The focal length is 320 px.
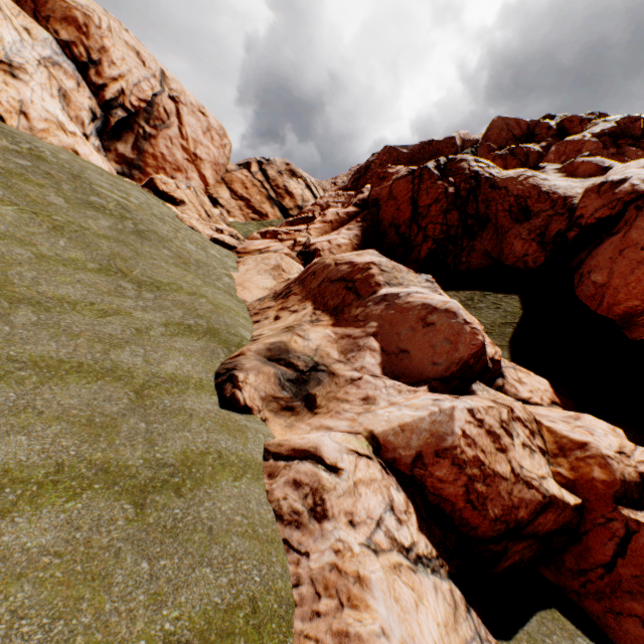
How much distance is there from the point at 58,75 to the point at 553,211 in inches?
1779

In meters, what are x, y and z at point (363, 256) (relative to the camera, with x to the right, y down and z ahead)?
(2.21, -3.49, 17.05)

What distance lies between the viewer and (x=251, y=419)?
985cm

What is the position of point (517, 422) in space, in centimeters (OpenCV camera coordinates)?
(658, 337, 1083)

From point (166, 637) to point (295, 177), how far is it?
6299cm

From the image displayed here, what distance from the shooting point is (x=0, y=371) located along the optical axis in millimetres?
7258

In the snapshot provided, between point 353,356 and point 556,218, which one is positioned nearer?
point 353,356

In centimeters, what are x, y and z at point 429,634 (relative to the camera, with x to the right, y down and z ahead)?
(193, 564, 581)

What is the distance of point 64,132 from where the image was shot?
88.9 feet

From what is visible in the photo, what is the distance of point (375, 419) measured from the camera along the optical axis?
972 cm

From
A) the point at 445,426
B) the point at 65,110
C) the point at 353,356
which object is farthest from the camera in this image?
the point at 65,110

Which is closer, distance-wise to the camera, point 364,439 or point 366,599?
point 366,599

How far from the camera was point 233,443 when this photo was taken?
8484 mm

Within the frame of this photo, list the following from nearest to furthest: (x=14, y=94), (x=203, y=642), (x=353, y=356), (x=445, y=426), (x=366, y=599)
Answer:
(x=203, y=642), (x=366, y=599), (x=445, y=426), (x=353, y=356), (x=14, y=94)

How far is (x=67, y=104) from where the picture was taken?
97.3 ft

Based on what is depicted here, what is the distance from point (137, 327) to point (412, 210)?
29003mm

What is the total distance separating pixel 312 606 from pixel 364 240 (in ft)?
101

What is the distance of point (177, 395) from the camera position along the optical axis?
8.91 meters

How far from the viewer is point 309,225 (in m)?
36.3

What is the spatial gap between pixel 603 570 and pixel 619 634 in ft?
4.56

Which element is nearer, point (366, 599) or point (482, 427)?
point (366, 599)

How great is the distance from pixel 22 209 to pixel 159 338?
29.5ft

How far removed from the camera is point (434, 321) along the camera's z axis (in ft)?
39.2
